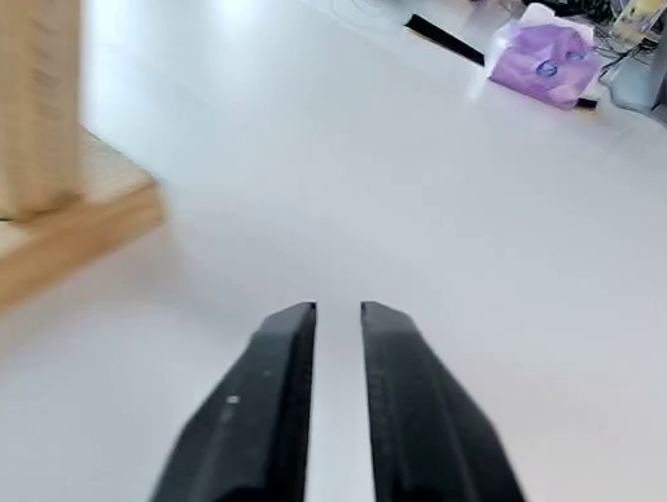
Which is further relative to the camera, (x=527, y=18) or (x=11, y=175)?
(x=527, y=18)

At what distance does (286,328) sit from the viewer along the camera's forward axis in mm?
84

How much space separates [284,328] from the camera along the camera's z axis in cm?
8.4

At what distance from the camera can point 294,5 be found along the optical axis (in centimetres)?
52.8

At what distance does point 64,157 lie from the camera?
175 millimetres

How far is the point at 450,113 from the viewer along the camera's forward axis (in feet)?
1.40

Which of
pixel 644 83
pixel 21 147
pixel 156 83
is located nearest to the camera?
pixel 21 147

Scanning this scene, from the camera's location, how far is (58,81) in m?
0.15

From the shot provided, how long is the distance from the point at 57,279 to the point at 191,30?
1.032 feet

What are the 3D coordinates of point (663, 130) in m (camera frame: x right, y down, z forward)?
(0.474, -0.172, 0.565)

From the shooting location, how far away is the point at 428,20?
64.1 centimetres

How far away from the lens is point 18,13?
0.424 ft

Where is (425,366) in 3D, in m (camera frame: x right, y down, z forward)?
(0.017, 0.021, 0.070)

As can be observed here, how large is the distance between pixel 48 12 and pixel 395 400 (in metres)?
0.16

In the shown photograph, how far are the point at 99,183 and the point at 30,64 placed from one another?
72mm

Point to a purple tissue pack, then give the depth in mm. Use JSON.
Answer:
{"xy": [542, 62], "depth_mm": 498}

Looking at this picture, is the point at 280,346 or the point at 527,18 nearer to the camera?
the point at 280,346

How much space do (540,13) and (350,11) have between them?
0.24 m
